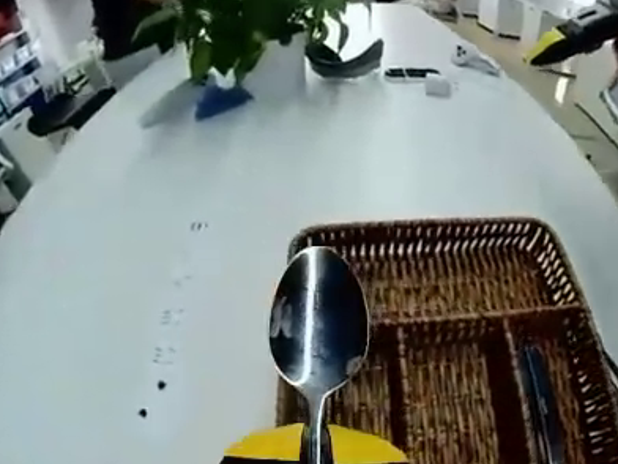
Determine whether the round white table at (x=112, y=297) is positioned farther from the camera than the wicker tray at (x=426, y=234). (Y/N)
Y.
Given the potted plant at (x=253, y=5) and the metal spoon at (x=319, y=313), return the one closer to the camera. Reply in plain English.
Going with the metal spoon.
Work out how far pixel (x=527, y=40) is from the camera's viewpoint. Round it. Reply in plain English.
Estimated at 251 centimetres.
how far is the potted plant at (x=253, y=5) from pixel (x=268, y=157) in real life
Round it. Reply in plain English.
It's about 26 centimetres.
